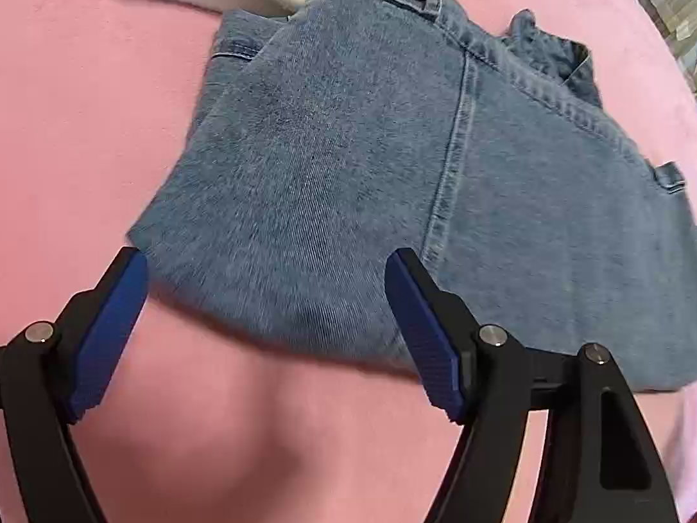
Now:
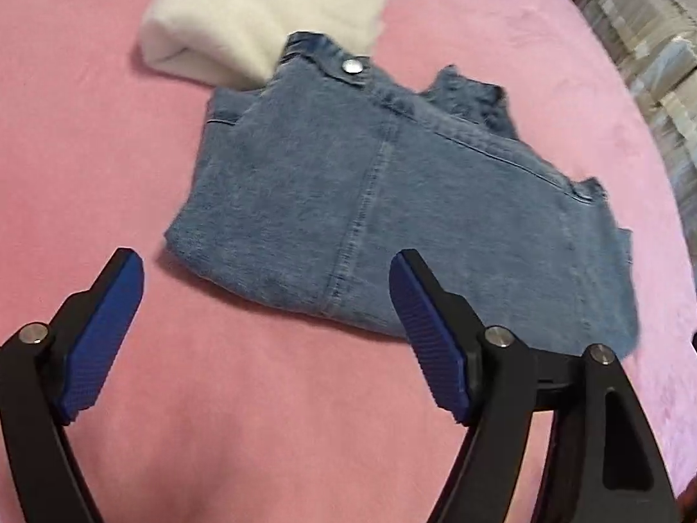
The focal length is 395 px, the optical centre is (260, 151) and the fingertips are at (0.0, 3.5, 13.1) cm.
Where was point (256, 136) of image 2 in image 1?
[286, 74]
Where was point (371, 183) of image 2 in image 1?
[453, 154]
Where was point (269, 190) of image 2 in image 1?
[304, 159]
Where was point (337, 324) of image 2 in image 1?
[398, 372]
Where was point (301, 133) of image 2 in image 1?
[353, 74]
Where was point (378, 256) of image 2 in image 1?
[469, 266]
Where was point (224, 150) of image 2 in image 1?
[236, 94]
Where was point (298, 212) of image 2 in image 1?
[353, 197]
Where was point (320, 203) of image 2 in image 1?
[383, 183]
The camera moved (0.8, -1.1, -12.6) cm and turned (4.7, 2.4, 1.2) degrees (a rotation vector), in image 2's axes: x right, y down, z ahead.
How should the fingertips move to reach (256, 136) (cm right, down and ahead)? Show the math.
Match in image 1: (286, 74)
Lens distortion: small
Without the rotation = (286, 74) rotated by (-4.7, -2.4, -1.2) degrees = (268, 107)
Parallax in y = 107 − 136 = -29 px
Pixels from centre = 107 − 151 = -44 px
Depth = (focal length × move down − pixels from centre × move ahead) ÷ parallax = (395 × (-1.1) − (-44) × (-12.6)) ÷ (-29) = (-434.5 − 554.4) ÷ (-29) = -988.9 ÷ (-29) = 34.1 cm
Right of the camera = (x − centre x) × depth ÷ focal length = (256 − 260) × 34.1 ÷ 395 = -0.3 cm
Down from the camera = (y − centre y) × depth ÷ focal length = (136 − 151) × 34.1 ÷ 395 = -1.3 cm
From the fingertips = (right, down, depth) − fingertips = (-0.3, -1.3, 34.1) − (0.0, 3.5, 13.1) = (-0.3, -4.8, 21.0) cm
Between the fingers? no
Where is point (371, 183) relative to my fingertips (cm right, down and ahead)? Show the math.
Match in image 1: (453, 154)
Lens distortion: too large to triangulate
Depth by eye ≈ 35.2 cm
Right of the camera ≈ 10.2 cm
Down from the camera ≈ 2.9 cm
From the fingertips = (right, down, depth) − fingertips = (10.2, 2.9, 35.2) − (0.0, 3.5, 13.1) = (10.2, -0.6, 22.1) cm
Between the fingers? no
